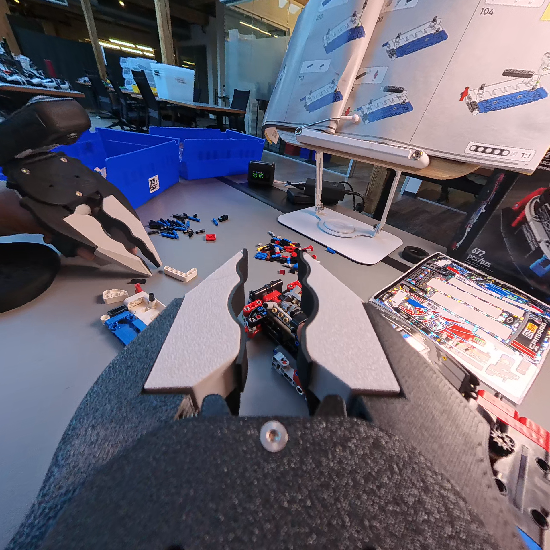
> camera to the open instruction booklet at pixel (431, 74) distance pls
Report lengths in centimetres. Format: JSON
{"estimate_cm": 29.7}
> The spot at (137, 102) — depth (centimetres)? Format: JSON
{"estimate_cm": 387.9}
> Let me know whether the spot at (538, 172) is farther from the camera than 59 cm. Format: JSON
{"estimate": false}
